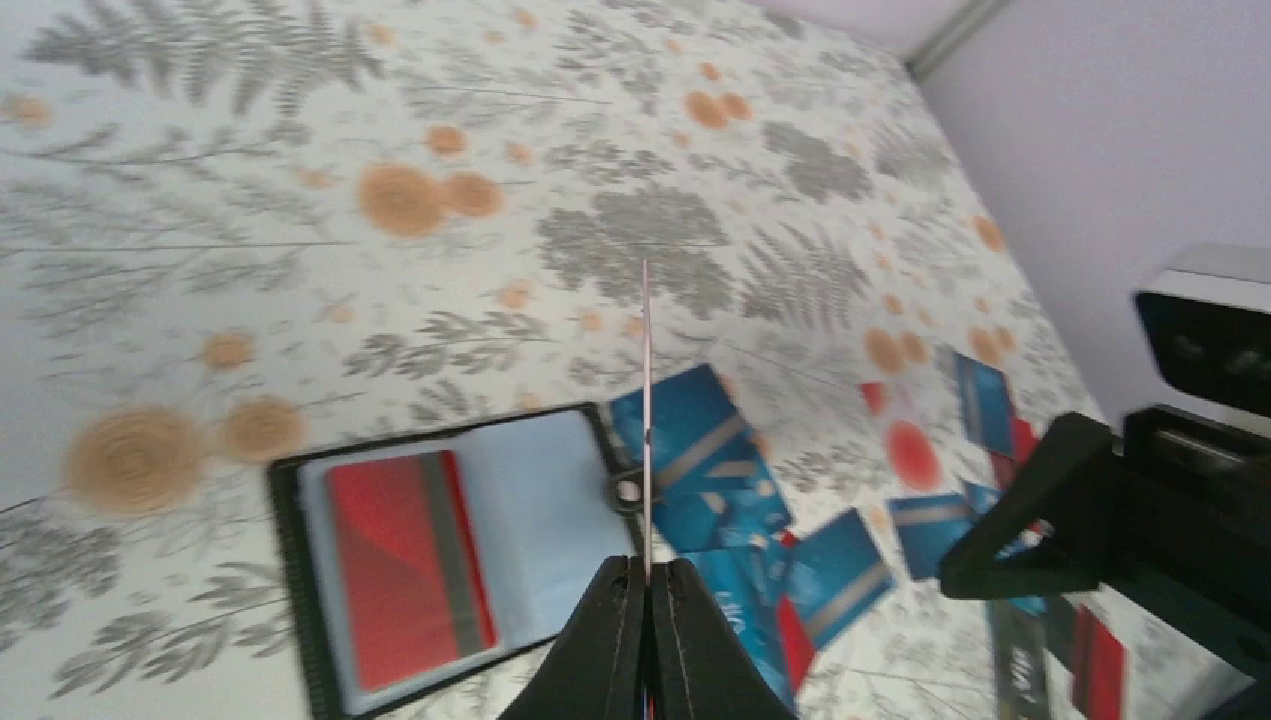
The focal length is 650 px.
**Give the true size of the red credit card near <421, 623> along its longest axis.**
about 84 millimeters

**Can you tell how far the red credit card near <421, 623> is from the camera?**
about 254 millimeters

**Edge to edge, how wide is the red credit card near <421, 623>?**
about 50 millimeters

